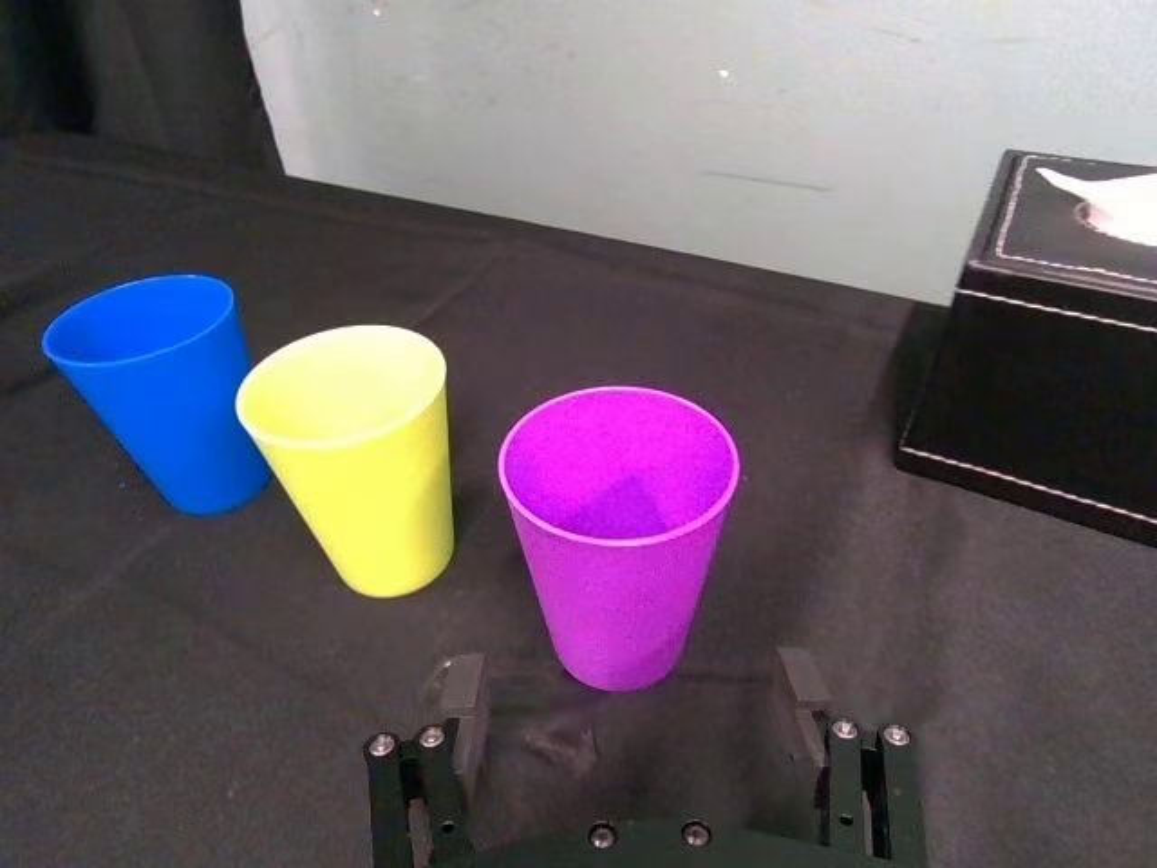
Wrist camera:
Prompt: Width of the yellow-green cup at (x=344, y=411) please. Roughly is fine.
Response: approximately 6 cm

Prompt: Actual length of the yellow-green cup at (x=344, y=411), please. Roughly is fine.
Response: approximately 9 cm

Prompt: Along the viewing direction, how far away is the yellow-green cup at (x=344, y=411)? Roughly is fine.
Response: approximately 26 cm

